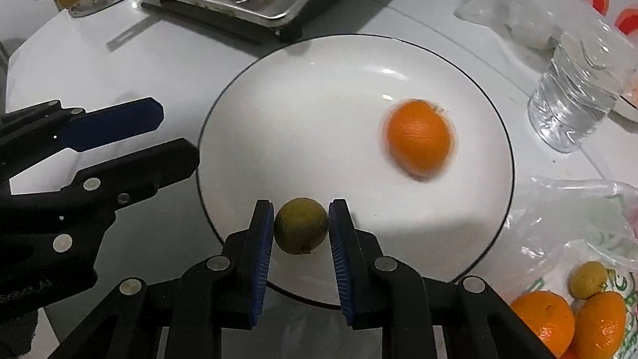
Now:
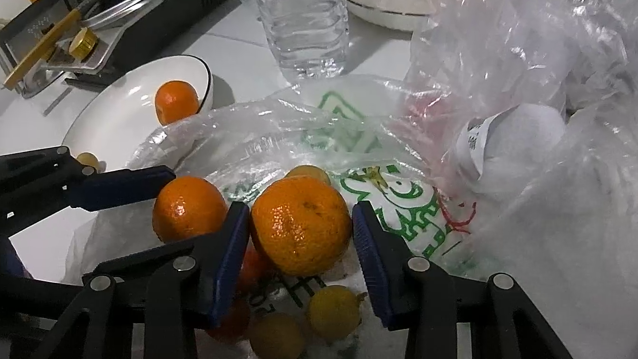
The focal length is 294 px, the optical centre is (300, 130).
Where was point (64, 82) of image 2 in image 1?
[140, 7]
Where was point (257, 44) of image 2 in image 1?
[478, 56]
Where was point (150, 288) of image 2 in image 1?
on the gripper
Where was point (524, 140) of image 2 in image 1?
out of view
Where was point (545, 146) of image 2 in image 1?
out of view
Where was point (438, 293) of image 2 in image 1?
on the gripper
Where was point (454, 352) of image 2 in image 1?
on the gripper
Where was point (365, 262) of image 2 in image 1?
on the gripper
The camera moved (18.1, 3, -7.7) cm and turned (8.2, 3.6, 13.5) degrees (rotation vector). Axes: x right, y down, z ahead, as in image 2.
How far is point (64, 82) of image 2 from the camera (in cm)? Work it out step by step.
Same point in image 1: (140, 7)
Lens distortion: too large to triangulate
Depth by eye ~ 44.6 cm
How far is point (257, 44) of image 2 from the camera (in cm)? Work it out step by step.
Same point in image 1: (478, 56)
Lens distortion: too large to triangulate
Depth by eye ~ 32.4 cm
